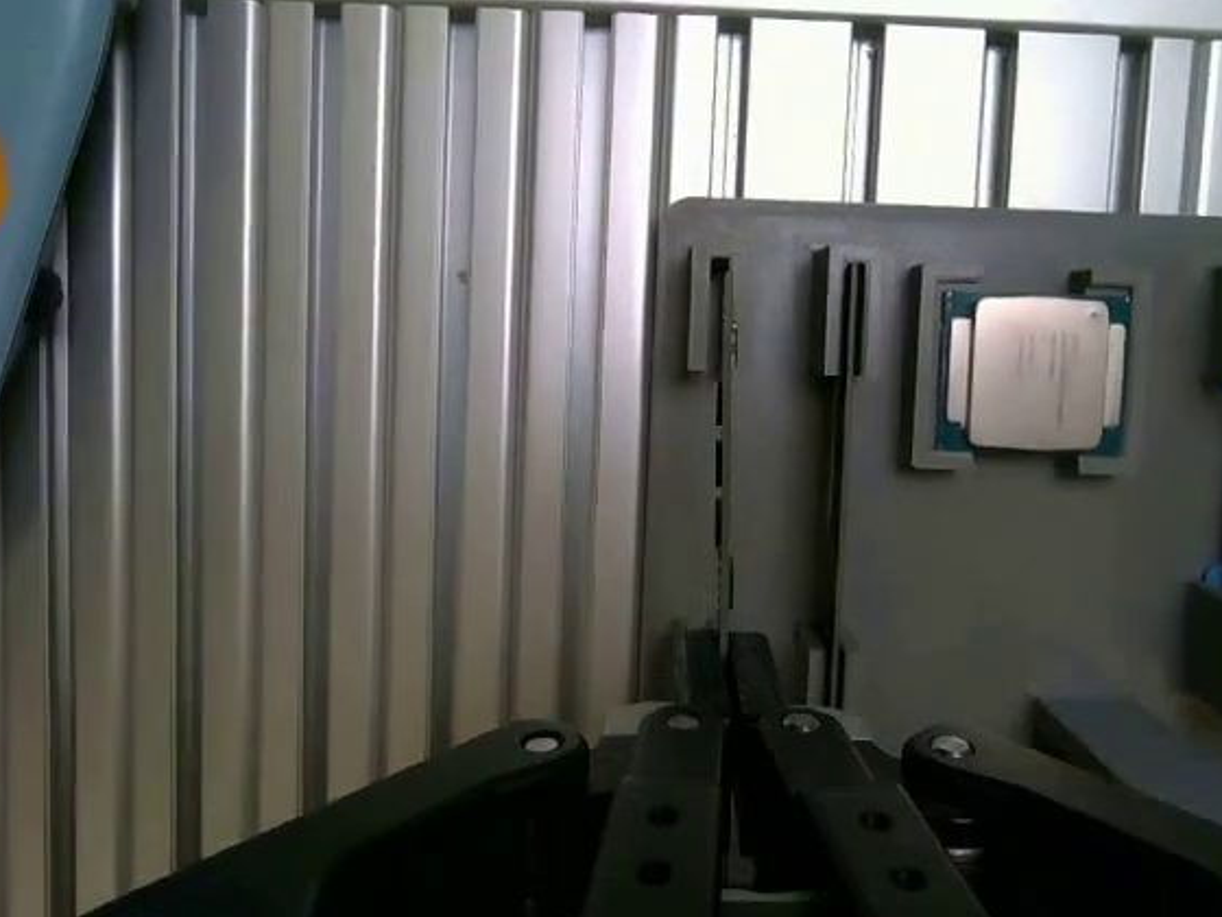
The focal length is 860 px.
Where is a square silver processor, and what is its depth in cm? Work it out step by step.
Location: (1037, 383)
Opposite edges: (1038, 298), (1038, 450)
Apparent span = 450 - 298 = 152 px
Physical span ≈ 4.2 cm
Depth = focal length × physical span / apparent span = 860 × 4.2 / 152 = 23.8 cm
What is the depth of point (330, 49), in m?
0.26
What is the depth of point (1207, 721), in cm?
25.5
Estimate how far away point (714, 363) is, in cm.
24.1
